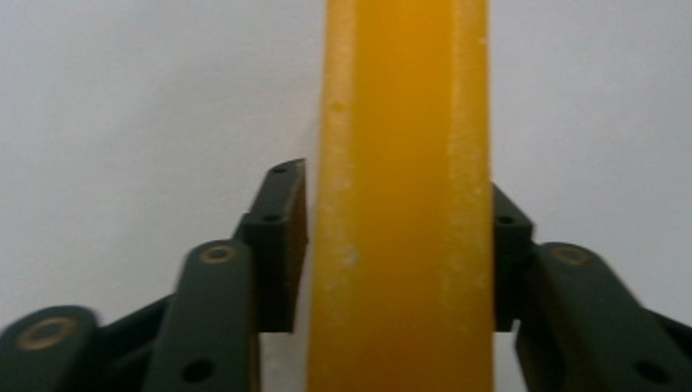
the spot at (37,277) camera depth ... 12.1 centimetres
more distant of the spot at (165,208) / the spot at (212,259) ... the spot at (165,208)
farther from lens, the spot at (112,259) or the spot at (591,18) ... the spot at (591,18)
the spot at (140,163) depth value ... 13.0 centimetres
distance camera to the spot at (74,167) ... 12.8 centimetres
